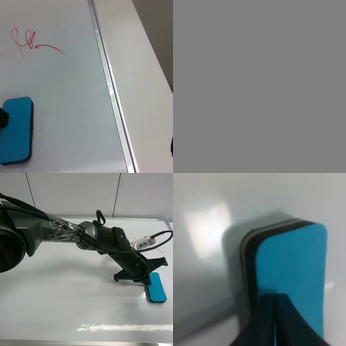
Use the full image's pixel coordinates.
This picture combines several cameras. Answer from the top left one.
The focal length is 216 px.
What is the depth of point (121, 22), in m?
0.593
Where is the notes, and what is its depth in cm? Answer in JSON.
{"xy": [34, 43], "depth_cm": 53.0}
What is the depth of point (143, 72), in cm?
48.4
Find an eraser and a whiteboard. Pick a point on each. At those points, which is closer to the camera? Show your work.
Eraser: pixel (15, 130), depth ~ 38.7 cm
Whiteboard: pixel (77, 90), depth ~ 45.2 cm
Depths: 38.7 < 45.2
Closer to the camera: eraser
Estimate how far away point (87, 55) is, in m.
0.507
